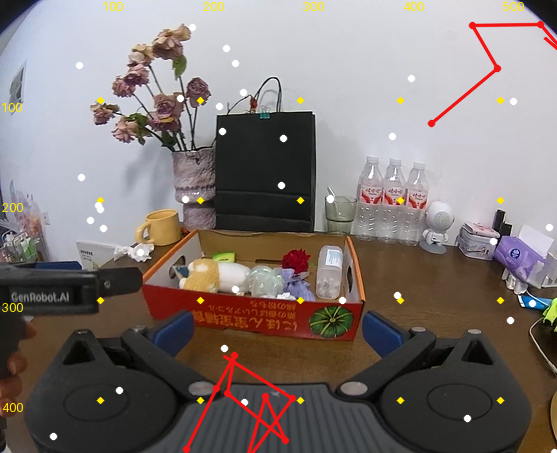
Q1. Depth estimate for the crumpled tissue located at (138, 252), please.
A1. The range from the camera to the crumpled tissue located at (138, 252) is 57.8 centimeters.

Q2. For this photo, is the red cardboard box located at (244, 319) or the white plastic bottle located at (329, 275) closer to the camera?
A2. For the red cardboard box located at (244, 319) versus the white plastic bottle located at (329, 275), closer to the camera is the red cardboard box.

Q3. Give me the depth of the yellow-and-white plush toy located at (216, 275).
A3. The yellow-and-white plush toy located at (216, 275) sits 42.3 centimeters from the camera.

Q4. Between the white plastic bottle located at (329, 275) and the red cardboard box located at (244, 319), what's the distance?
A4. The Euclidean distance from the white plastic bottle located at (329, 275) to the red cardboard box located at (244, 319) measures 15.5 centimeters.

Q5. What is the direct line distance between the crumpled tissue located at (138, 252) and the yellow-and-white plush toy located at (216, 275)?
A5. The straight-line distance between the crumpled tissue located at (138, 252) and the yellow-and-white plush toy located at (216, 275) is 29.4 centimeters.

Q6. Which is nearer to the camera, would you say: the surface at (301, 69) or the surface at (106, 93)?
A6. Looking at the surface at (301, 69) and the surface at (106, 93), the camera sits closer to the surface at (301, 69).

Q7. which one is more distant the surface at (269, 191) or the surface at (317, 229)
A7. In this photo, of the surface at (269, 191) and the surface at (317, 229), the more distant one is the surface at (317, 229).

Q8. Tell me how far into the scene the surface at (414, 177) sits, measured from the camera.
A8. The distance from the camera to the surface at (414, 177) comes out to 58.4 centimeters.

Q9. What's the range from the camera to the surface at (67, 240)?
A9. The range from the camera to the surface at (67, 240) is 111.9 centimeters.

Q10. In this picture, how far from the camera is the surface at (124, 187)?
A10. The surface at (124, 187) is at a depth of 86.3 centimeters.

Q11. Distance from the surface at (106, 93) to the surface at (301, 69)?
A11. From the surface at (301, 69) to the surface at (106, 93) it is 77.3 centimeters.

